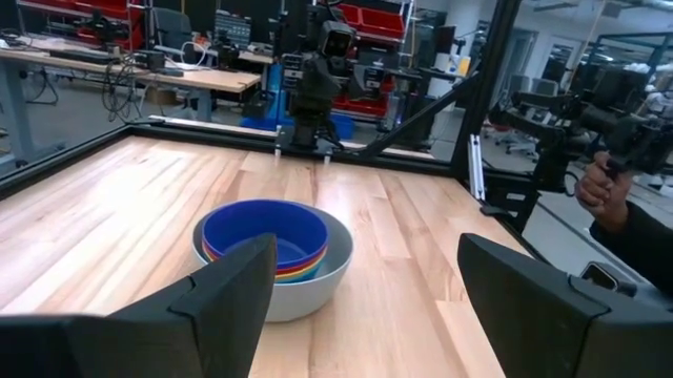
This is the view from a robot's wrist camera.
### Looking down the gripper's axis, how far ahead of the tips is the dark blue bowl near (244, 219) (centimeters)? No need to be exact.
25

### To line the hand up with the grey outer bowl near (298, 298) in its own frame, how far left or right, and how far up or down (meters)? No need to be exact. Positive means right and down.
[-0.05, 0.14]

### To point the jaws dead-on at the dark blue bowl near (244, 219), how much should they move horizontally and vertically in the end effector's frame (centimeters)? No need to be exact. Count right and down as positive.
[-12, 10]

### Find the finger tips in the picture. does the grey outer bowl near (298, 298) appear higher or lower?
lower

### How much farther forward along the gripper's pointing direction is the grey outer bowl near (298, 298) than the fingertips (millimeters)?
152

